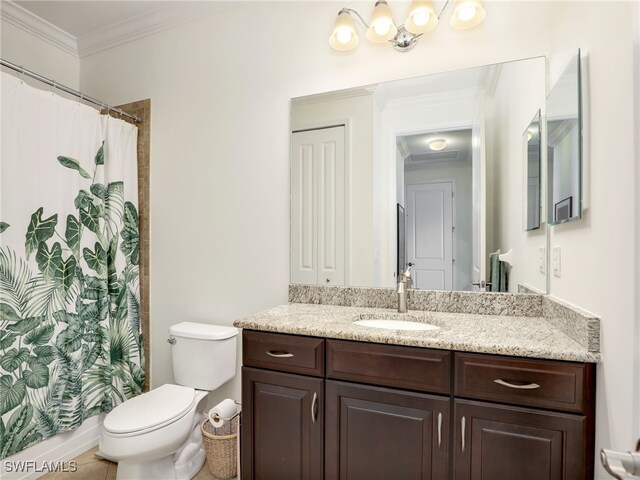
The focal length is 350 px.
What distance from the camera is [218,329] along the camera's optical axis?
6.67ft

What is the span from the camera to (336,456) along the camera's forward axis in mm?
1348

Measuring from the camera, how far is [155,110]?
236 cm

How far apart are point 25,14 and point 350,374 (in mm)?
2883

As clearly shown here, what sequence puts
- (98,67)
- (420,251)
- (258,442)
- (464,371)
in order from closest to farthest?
(464,371) → (258,442) → (420,251) → (98,67)

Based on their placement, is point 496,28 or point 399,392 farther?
point 496,28

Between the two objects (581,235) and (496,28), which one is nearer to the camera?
(581,235)

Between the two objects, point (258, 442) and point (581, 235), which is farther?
point (258, 442)

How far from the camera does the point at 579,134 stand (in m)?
1.20

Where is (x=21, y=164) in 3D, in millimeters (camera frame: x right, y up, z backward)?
(-1480, 374, -1742)

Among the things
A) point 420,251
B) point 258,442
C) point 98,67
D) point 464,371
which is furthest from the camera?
point 98,67

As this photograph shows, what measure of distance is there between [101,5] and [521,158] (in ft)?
8.46

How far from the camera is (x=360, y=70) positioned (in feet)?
6.09

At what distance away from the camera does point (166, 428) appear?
1602 mm

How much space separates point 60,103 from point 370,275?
192 centimetres

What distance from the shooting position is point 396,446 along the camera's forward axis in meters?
1.26

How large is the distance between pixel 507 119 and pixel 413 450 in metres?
1.47

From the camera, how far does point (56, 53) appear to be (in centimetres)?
247

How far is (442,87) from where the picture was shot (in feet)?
5.57

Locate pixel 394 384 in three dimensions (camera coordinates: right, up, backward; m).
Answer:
(0.27, -0.53, -1.28)

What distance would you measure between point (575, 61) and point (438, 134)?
1.94 feet

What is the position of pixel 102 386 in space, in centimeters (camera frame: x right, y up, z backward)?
(-131, -88, -211)

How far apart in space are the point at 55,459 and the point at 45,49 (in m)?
2.58
